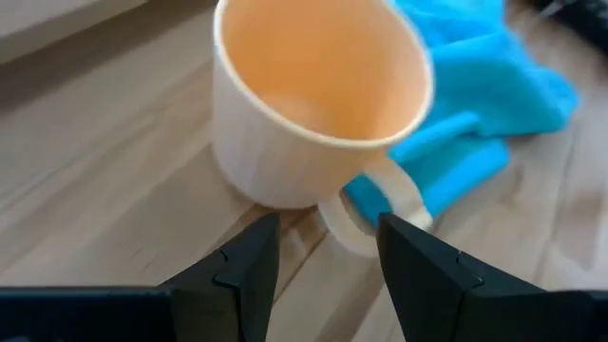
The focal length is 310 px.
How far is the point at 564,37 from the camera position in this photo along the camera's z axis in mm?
376

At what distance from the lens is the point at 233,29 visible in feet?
0.40

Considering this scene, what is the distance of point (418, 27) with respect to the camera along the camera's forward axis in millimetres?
257

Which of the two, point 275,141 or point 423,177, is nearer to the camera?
point 275,141

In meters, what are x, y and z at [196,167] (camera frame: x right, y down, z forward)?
(-0.062, -0.004, 0.174)

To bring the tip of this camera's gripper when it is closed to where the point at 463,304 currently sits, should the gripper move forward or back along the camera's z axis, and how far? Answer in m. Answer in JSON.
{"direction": "back", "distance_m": 0.053}

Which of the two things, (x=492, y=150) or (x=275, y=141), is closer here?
(x=275, y=141)

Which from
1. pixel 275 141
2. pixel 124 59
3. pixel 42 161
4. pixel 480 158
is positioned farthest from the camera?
pixel 480 158

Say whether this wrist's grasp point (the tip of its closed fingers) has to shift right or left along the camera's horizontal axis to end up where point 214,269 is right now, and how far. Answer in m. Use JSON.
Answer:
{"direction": "left", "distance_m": 0.030}

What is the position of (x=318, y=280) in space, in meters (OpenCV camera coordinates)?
(0.007, 0.059, 0.170)

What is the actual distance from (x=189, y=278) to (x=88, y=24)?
152 mm

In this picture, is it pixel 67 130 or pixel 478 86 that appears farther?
pixel 478 86

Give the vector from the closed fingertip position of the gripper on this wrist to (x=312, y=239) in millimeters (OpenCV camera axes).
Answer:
(-7, 19, 69)

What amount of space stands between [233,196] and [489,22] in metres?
0.25

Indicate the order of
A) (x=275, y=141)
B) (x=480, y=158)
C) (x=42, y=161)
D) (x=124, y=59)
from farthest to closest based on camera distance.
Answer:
(x=480, y=158)
(x=124, y=59)
(x=42, y=161)
(x=275, y=141)

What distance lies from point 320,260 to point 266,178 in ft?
0.23

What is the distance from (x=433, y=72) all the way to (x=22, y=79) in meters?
0.26

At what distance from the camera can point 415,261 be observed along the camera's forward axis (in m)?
0.07

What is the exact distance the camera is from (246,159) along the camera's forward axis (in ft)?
0.41

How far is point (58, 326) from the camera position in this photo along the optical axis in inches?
1.40

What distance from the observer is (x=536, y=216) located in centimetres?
24.1

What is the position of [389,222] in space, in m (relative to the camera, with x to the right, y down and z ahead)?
(0.026, 0.015, 0.094)

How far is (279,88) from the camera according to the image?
17.2 cm

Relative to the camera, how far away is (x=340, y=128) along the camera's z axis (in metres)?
0.17

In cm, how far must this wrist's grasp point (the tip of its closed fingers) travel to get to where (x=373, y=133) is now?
5.3

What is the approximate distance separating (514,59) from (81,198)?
0.30m

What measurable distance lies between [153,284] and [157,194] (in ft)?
0.15
